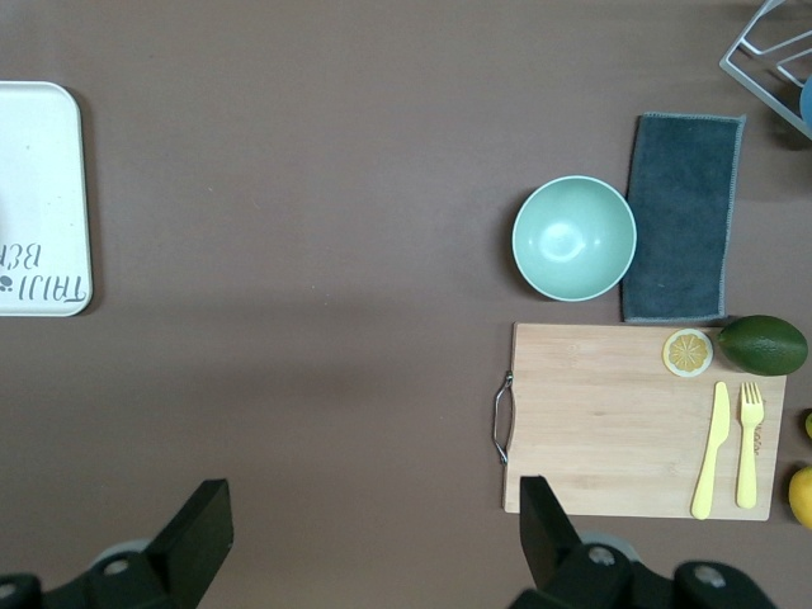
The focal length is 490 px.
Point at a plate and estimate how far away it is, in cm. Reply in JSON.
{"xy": [46, 282], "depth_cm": 57.5}
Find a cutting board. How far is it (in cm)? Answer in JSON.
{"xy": [613, 428], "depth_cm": 58.7}
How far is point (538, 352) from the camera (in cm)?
57.7
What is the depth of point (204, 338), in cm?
58.6
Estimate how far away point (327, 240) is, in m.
0.572
